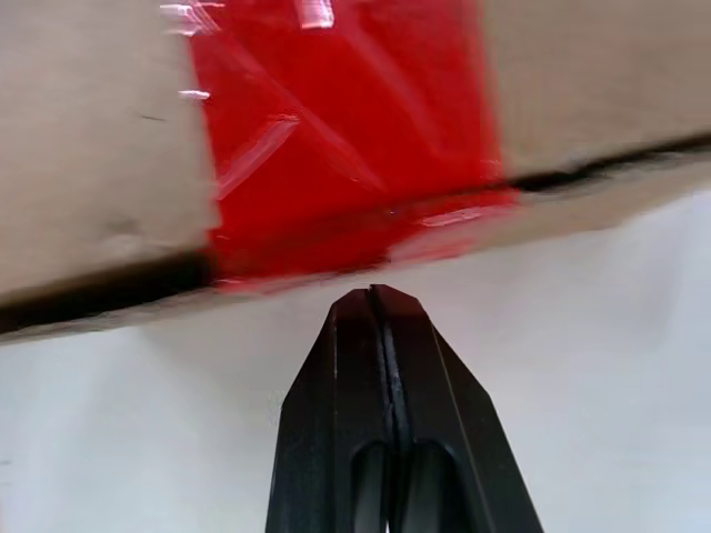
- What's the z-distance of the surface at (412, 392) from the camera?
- Close to 6.3 cm.
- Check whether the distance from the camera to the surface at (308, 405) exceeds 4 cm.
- yes
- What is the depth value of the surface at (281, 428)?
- The camera is 6.3 cm from the surface at (281, 428).
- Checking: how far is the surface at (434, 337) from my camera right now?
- Approximately 7.2 cm.
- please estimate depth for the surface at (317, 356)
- Its depth is about 7.0 cm.
